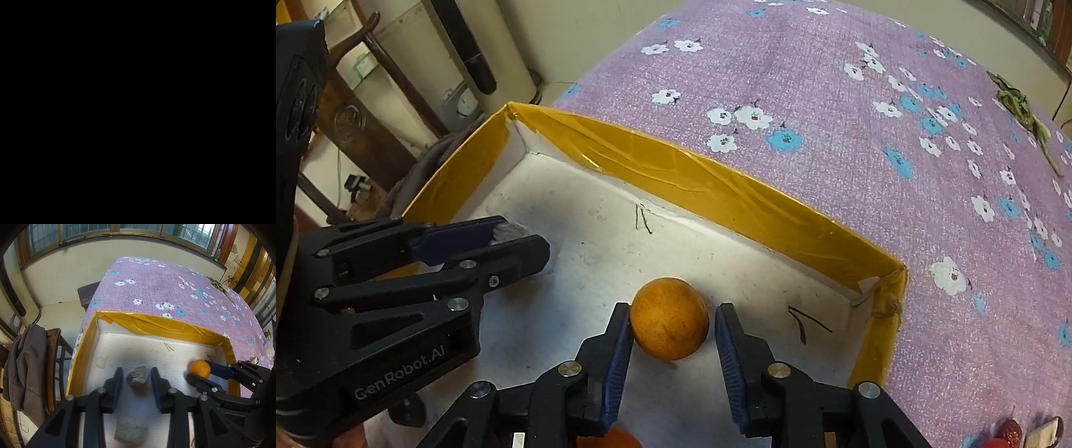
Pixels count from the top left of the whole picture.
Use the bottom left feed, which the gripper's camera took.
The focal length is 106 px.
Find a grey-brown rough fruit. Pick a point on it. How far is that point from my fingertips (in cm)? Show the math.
Where the fingertips would meet: at (136, 370), depth ≈ 13.1 cm
Grey-brown rough fruit: at (138, 377), depth ≈ 11.0 cm
Ahead = object depth - fingertip depth = 11.0 - 13.1 = -2.1 cm
Right of the fingertips ≈ 0.3 cm
Down from the fingertips ≈ 0.2 cm
Distance = sqrt(ahead^2 + right^2 + down^2) = sqrt((-2.1)^2 + 0.3^2 + 0.2^2) = 2.1 cm
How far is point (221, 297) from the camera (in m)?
0.309
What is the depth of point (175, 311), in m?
0.210
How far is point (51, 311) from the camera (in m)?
1.150
